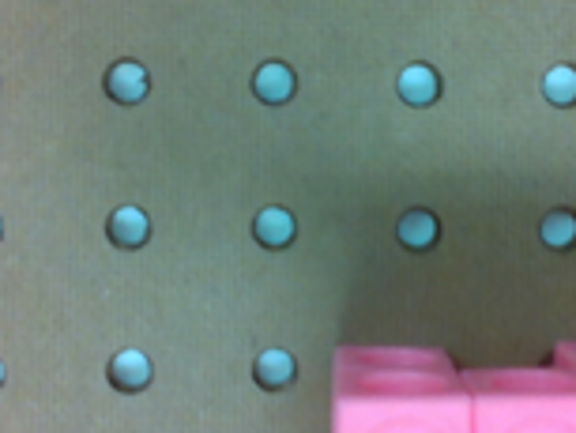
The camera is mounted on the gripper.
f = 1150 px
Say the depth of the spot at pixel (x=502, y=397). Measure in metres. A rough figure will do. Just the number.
0.16
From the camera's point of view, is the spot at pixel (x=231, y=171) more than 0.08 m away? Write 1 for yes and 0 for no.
1
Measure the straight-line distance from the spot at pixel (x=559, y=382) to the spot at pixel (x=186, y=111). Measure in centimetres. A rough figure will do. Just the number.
8
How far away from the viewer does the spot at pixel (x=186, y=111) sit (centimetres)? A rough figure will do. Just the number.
19
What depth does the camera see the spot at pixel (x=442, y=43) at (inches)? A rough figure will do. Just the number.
8
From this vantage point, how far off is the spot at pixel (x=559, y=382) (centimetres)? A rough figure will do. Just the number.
16
